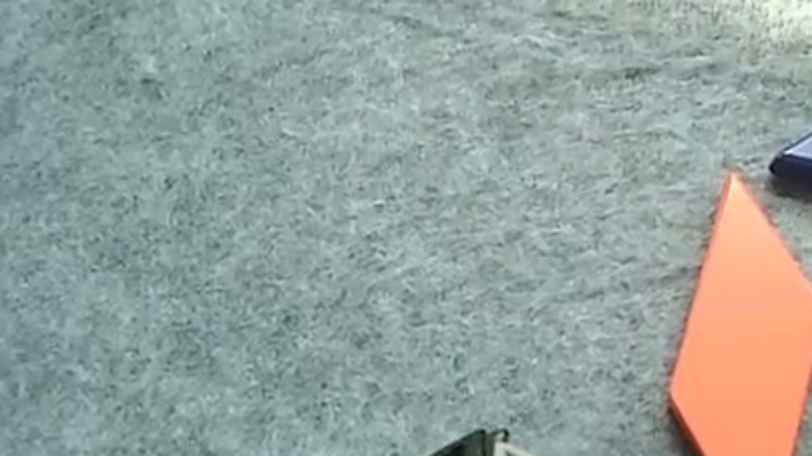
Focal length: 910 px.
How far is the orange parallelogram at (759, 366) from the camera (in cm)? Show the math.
True size ≈ 2.6 cm
Edges: (677, 346), (810, 379)
Apparent size = √((810 − 677)² + (379 − 346)²) = 137 px
Depth = focal length × true size ÷ apparent size = 910 × 2.6 ÷ 137 = 17.3 cm
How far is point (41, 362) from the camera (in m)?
0.20
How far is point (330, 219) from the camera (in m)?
0.20
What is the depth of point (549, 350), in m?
0.19
